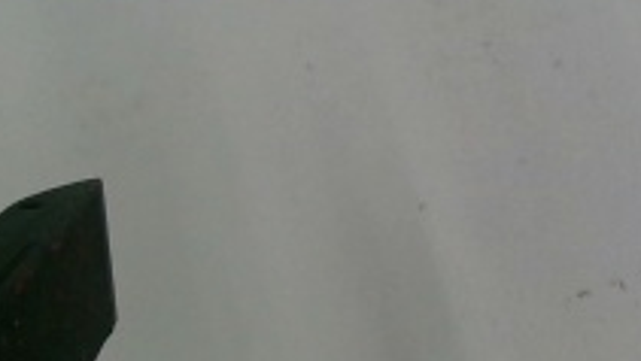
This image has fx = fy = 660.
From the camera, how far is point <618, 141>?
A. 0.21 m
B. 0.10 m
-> A. 0.21 m
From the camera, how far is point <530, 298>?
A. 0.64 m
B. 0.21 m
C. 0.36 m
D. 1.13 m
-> B. 0.21 m
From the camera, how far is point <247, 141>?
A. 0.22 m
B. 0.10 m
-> A. 0.22 m
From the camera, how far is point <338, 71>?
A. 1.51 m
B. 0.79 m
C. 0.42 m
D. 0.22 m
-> D. 0.22 m
